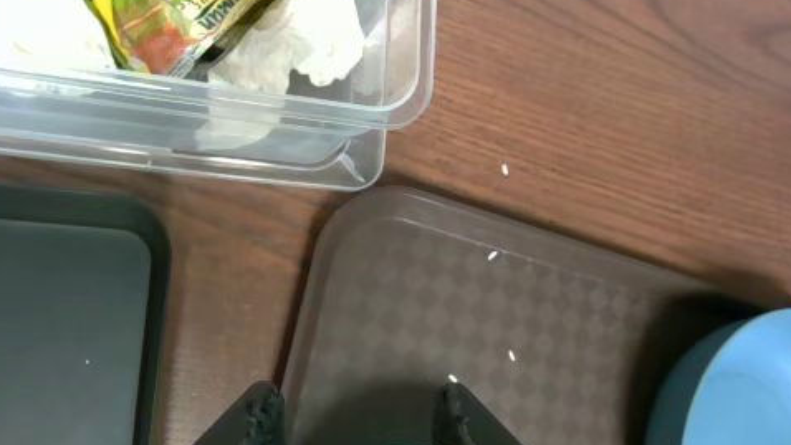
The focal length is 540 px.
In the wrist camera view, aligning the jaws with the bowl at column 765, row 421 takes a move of 11 in to the right and 8 in down.
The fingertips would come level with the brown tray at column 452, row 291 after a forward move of 7 in.
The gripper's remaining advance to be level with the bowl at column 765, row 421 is 8 in.
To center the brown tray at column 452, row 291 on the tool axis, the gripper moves 2 in to the right and 4 in down.
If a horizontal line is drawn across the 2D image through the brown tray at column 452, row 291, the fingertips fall below it.
